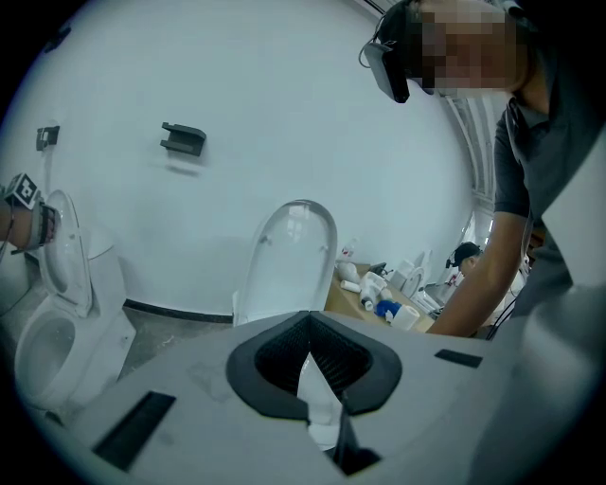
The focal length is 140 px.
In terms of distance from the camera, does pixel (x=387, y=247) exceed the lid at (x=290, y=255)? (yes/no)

yes

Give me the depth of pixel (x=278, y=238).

Somewhere near 0.49 m.

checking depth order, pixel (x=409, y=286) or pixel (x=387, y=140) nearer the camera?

Pixel (x=387, y=140) is the nearer one.

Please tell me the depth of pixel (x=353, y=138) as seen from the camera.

0.65 m or so.

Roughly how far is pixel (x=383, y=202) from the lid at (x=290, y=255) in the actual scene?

approx 0.78 m

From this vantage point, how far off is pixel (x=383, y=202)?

Roughly 0.90 m from the viewpoint.

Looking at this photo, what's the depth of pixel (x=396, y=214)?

It's about 1.00 m away.

